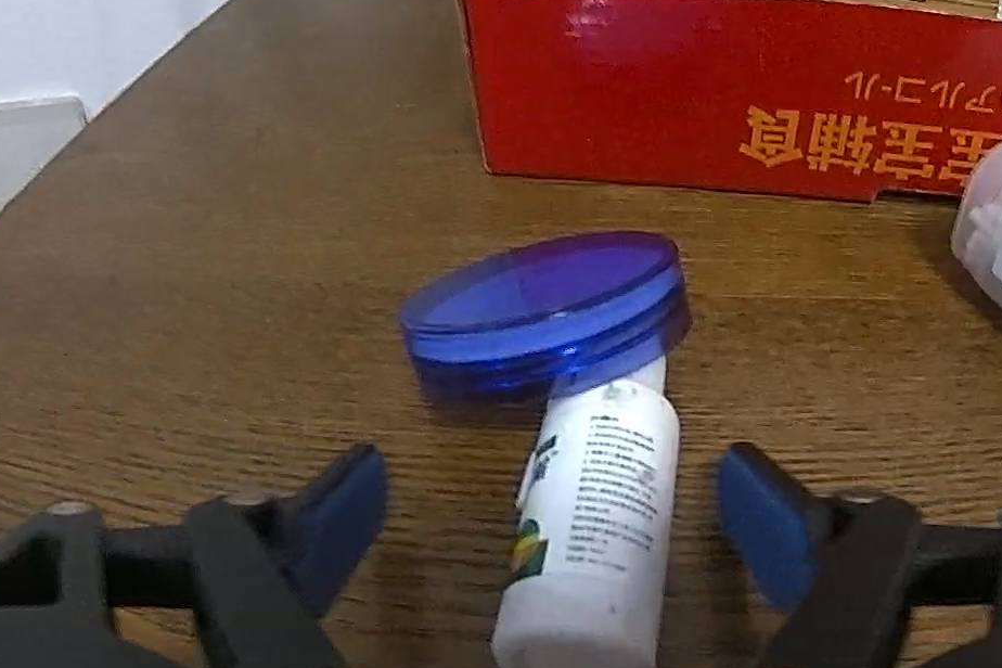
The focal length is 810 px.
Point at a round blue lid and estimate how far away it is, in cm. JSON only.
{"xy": [546, 312], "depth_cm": 16.6}
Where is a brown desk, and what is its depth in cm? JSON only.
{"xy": [178, 209], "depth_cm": 27.7}
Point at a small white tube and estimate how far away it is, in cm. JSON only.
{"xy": [595, 532], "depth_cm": 13.3}
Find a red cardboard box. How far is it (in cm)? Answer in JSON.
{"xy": [883, 101], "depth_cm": 22.5}
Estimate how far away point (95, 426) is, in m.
0.193
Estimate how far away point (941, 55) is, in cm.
21.0
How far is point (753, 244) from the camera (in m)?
0.238
